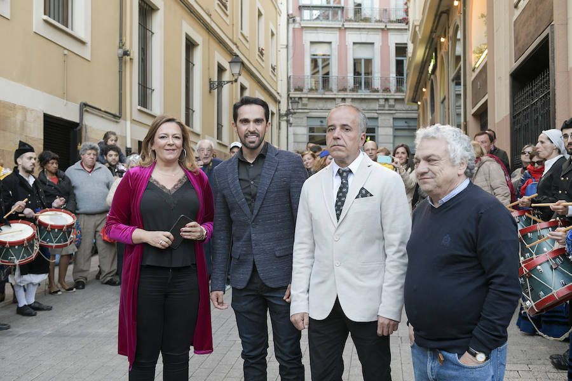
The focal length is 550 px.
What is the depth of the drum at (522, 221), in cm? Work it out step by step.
Endpoints: (514, 210), (522, 228)
True size ≈ 18.2 cm
Size in the image = √((522 - 514)² + (228 - 210)²) = 20 px
Distance = focal length × true size / size in the image = 550 × 18.2 / 20 = 500.5 cm
